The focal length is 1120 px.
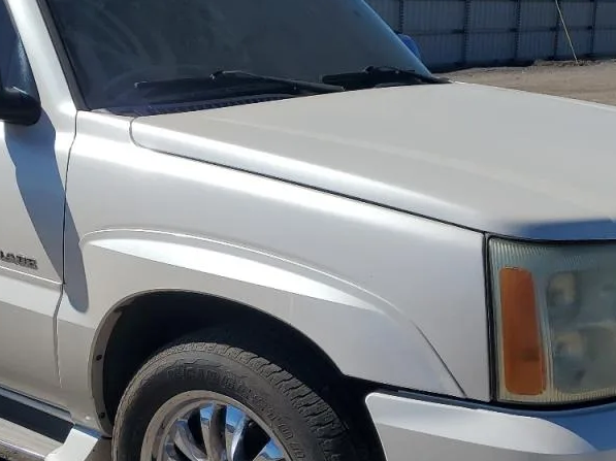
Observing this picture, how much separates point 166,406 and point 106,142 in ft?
2.46

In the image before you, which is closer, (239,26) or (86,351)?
(86,351)

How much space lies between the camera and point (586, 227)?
255cm

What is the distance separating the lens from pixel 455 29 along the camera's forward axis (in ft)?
112

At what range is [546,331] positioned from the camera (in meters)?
2.49

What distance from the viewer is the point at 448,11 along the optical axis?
3363cm

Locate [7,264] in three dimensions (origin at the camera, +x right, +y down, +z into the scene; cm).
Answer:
(-91, 10, 333)

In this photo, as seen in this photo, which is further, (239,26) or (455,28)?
(455,28)

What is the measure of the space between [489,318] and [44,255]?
1383mm

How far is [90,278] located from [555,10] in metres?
36.5

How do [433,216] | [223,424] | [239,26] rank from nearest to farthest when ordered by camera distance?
1. [433,216]
2. [223,424]
3. [239,26]

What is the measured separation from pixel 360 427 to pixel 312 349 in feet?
0.76

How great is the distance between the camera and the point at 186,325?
319 cm

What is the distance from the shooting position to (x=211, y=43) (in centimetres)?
367

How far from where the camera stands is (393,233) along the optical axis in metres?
2.57

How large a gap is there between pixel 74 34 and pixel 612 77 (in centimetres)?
2692

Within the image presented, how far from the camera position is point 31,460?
3.29m

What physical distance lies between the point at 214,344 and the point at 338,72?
55.3 inches

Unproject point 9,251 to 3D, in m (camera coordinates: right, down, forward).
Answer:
(-0.90, 0.06, 3.31)

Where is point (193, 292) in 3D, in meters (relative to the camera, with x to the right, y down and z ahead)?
(-0.30, 0.16, 2.88)

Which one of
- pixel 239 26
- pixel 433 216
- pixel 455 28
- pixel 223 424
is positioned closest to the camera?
pixel 433 216

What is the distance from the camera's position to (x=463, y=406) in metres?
2.51

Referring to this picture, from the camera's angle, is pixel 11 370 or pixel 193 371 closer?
pixel 193 371
